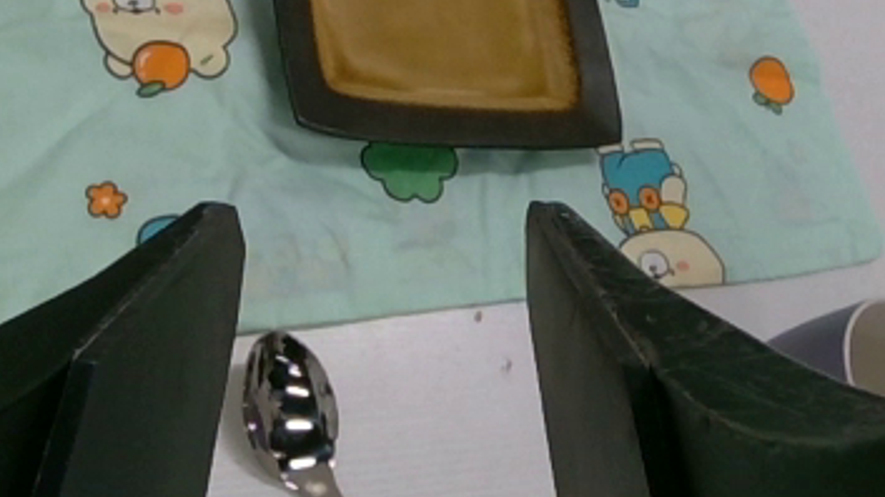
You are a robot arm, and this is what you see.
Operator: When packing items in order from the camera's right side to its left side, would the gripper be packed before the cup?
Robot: No
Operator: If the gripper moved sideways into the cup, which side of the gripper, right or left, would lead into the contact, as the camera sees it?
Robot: Right
